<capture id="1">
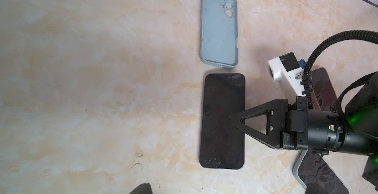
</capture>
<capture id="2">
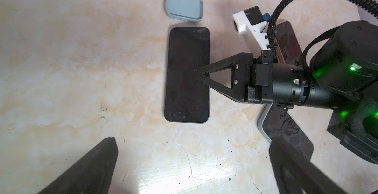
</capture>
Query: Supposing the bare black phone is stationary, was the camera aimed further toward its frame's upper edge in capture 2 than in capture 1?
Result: no
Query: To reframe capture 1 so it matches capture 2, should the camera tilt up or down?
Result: down
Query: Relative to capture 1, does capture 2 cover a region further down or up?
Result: down
